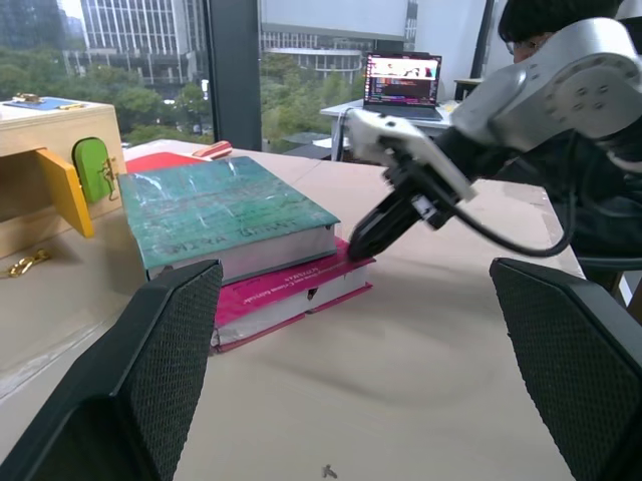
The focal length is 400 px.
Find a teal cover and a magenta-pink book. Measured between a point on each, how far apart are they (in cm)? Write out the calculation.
Teal cover: at (188, 212), depth ≈ 37.5 cm
Magenta-pink book: at (242, 298), depth ≈ 29.6 cm
Difference in the image plane ≈ 9.7 cm
Depth difference = 37.5 − 29.6 = 7.9 cm
Straight-line distance = √(difference in the image plane² + depth difference²) = √(9.7² + 7.9²) = 12.5 cm
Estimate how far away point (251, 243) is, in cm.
31.8
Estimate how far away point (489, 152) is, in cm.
31.0
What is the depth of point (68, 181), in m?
0.36
